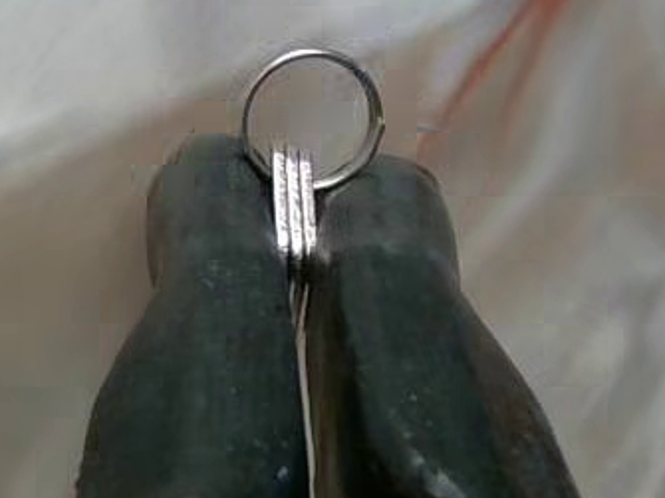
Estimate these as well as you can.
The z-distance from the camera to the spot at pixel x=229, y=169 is 9.1 cm.
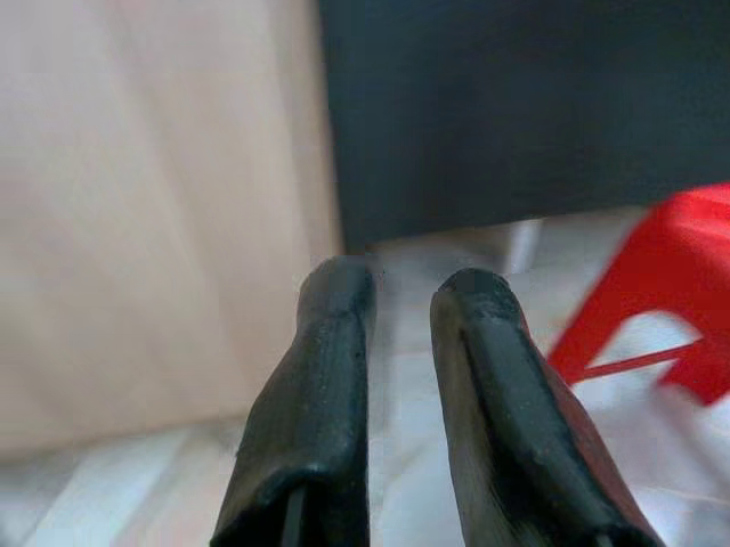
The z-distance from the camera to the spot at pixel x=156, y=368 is 53.3 cm.
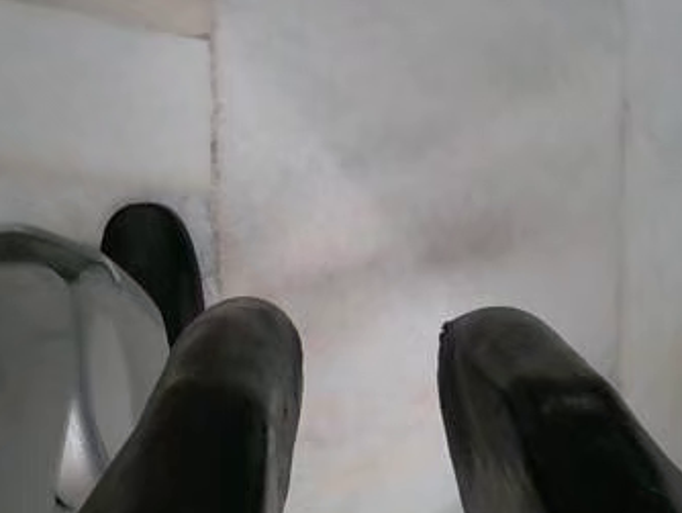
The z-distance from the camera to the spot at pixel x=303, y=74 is 63.8 cm.
